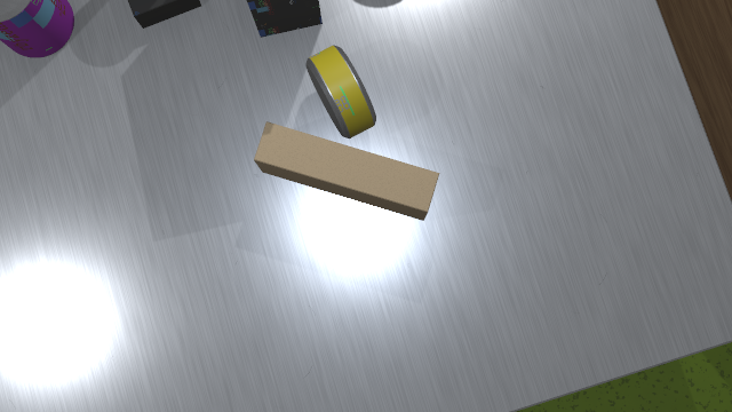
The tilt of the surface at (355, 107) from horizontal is 39°.
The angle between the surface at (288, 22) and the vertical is 0°.
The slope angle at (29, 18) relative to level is 90°.
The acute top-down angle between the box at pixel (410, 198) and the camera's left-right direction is 17°.
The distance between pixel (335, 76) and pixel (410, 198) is 12.9 centimetres.
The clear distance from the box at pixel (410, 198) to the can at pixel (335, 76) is 1.2 centimetres.
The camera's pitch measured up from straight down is 8°.
